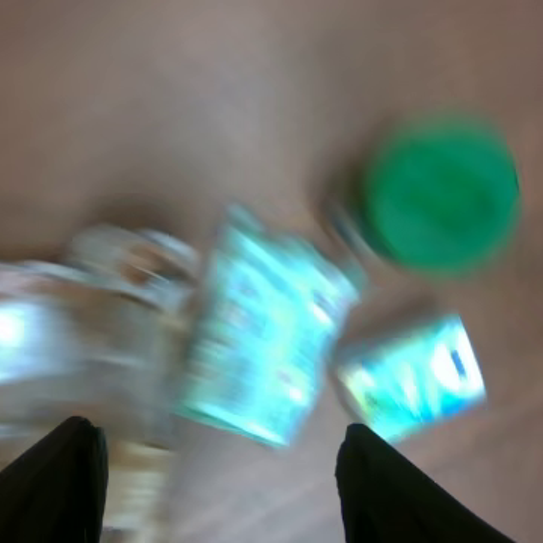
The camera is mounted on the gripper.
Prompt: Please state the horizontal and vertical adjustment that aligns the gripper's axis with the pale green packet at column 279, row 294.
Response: 1.3 inches to the right; 2.2 inches down

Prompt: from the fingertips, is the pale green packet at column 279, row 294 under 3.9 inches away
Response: nope

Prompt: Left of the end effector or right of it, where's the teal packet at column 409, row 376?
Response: right

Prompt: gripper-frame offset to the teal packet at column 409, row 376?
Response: 4.3 inches to the right; 4.1 inches down; 6.0 inches forward

